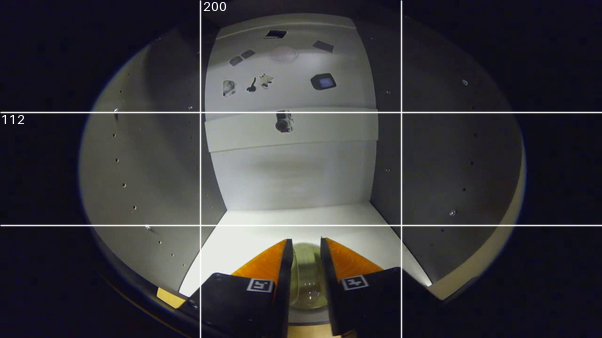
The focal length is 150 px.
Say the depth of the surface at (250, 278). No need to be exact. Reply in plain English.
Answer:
69 millimeters, roughly.
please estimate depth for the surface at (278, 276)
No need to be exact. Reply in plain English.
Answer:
That's 79 millimeters.
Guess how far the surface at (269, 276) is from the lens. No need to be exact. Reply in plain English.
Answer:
79 millimeters.
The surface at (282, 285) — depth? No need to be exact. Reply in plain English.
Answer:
The camera is 70 millimeters from the surface at (282, 285).
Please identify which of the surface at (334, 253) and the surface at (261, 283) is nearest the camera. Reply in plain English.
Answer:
It's the surface at (261, 283).
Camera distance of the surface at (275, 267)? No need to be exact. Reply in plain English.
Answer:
Approximately 91 millimeters.
